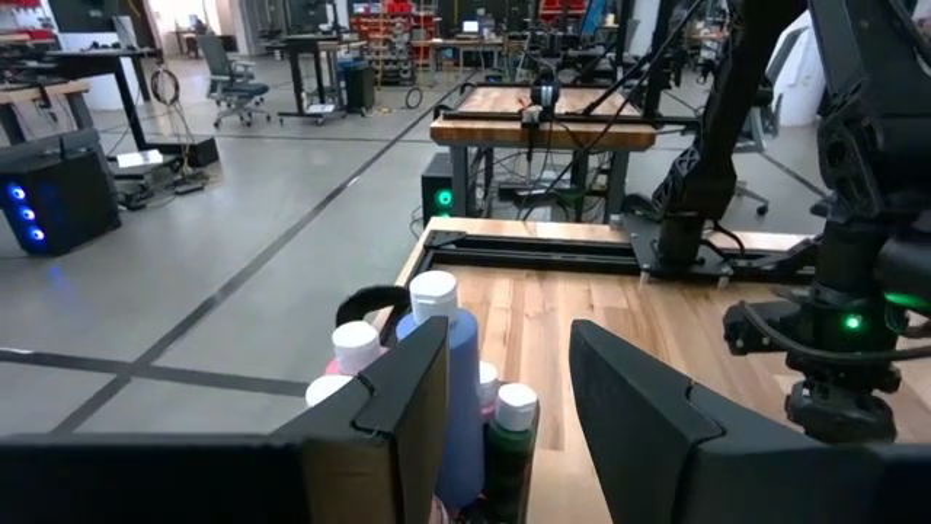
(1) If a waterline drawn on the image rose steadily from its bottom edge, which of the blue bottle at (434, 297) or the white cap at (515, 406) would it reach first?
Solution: the white cap
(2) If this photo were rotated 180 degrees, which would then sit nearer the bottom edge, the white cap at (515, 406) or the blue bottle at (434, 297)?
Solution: the blue bottle
